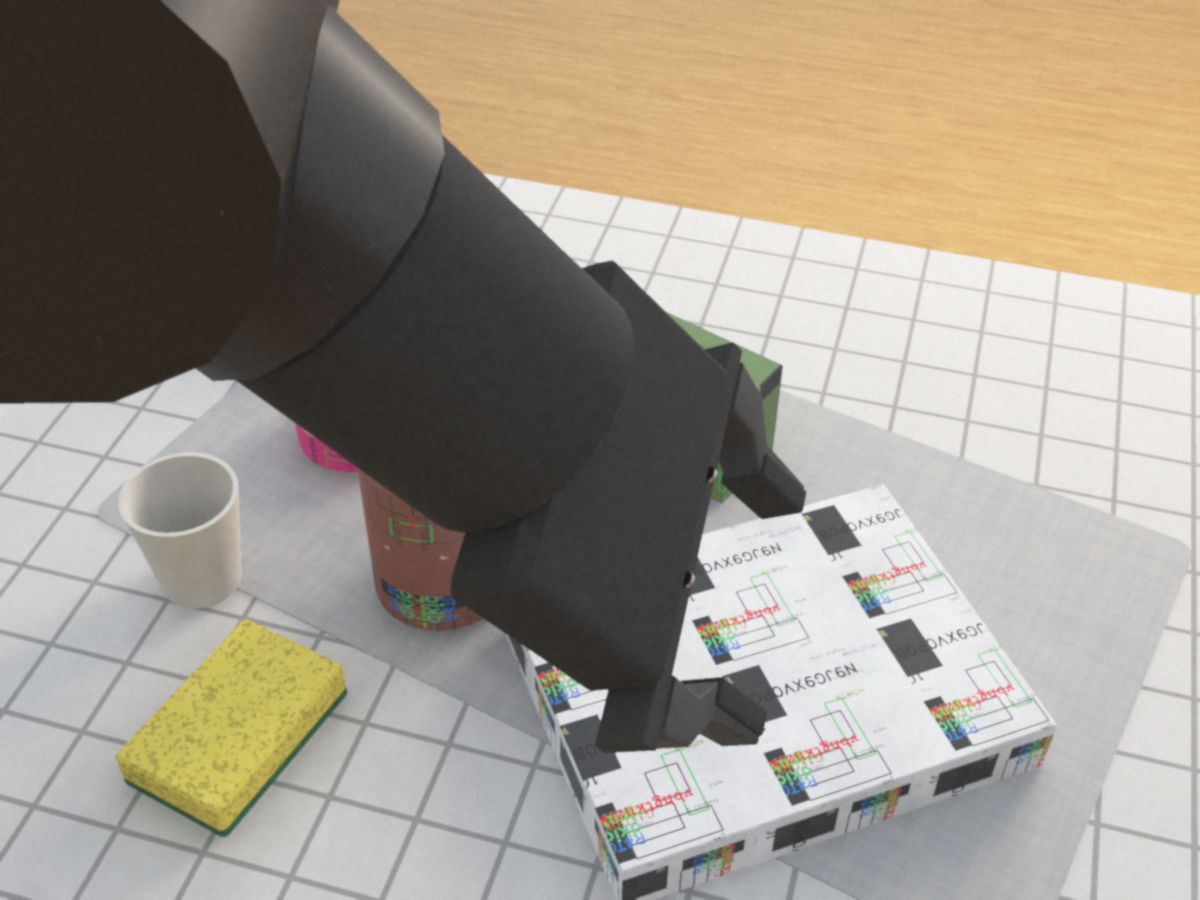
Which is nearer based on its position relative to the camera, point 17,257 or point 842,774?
point 17,257

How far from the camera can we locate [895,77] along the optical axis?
269.2 centimetres

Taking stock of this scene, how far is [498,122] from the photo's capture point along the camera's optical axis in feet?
8.44

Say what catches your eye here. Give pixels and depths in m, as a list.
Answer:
- sponge (232, 727): 0.824 m
- box (832, 687): 0.828 m

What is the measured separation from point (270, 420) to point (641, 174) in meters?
1.51

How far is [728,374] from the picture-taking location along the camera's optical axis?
0.44 metres

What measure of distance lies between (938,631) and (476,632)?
0.28 meters

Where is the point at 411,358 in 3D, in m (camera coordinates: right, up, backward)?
(-0.041, 0.020, -0.318)

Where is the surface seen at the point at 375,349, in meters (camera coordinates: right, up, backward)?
(-0.048, 0.021, -0.314)

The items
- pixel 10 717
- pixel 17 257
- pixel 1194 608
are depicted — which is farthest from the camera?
pixel 1194 608

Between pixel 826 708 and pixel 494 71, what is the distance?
6.835 ft

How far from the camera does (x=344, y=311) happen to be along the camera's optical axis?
0.997ft

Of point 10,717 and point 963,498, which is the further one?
point 963,498

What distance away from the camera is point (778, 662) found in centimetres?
84.1

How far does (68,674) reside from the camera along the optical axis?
2.896 feet

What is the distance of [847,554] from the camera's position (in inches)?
35.45

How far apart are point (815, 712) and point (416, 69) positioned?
83.30 inches

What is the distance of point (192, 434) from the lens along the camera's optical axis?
40.60 inches
